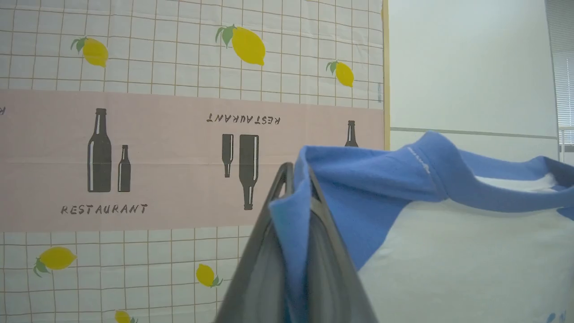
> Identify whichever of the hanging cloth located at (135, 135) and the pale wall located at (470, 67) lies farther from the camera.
the pale wall
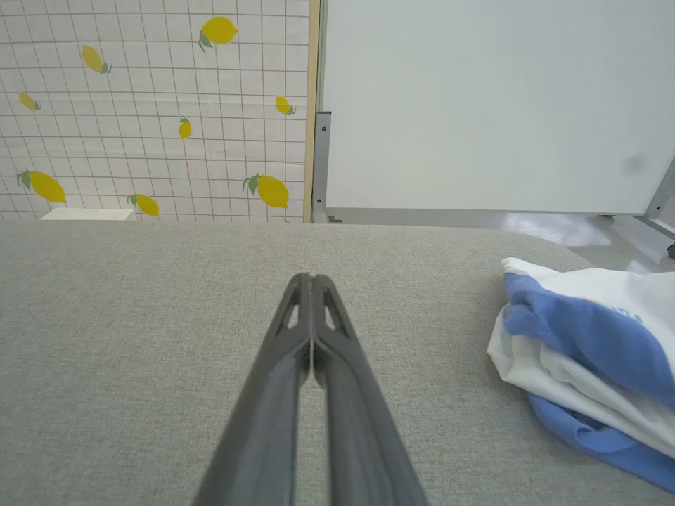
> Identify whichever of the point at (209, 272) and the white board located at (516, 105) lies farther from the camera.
the white board located at (516, 105)
